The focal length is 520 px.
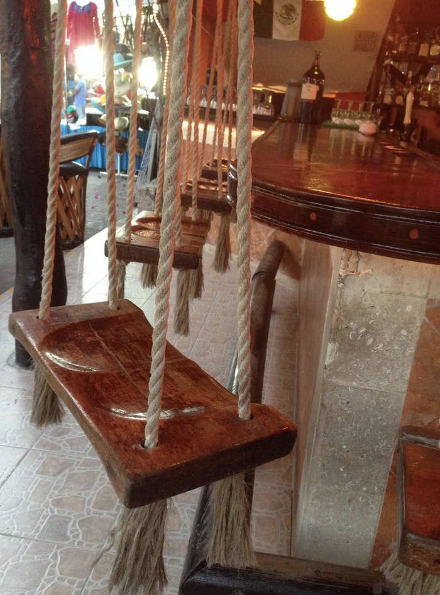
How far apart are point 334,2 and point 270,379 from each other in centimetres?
349

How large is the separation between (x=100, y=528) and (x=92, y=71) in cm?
1115

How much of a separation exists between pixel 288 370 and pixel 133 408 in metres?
2.36

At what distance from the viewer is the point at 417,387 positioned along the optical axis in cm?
140

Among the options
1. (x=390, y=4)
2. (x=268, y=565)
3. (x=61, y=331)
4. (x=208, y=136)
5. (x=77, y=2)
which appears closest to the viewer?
(x=61, y=331)

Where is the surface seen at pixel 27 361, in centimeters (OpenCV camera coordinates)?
(-106, 35, 288)

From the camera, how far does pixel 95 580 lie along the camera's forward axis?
171 cm

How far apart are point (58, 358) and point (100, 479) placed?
4.26 feet

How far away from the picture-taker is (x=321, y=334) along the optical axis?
1735 mm

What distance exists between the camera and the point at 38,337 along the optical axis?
111 cm

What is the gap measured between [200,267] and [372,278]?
822mm

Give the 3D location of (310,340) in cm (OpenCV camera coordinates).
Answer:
(40, 19, 235)

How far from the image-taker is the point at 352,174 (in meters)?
1.26

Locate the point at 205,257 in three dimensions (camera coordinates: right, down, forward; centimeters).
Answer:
(-13, -37, 487)

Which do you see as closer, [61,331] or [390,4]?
[61,331]

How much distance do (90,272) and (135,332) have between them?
323 centimetres

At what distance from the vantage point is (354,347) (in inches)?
54.2

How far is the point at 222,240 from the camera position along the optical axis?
2.32 meters

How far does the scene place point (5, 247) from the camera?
507cm

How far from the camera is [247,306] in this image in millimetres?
870

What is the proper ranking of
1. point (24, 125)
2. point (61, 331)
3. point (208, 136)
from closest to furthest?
point (61, 331), point (24, 125), point (208, 136)

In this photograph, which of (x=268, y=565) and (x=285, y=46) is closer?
(x=268, y=565)

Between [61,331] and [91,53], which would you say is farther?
[91,53]
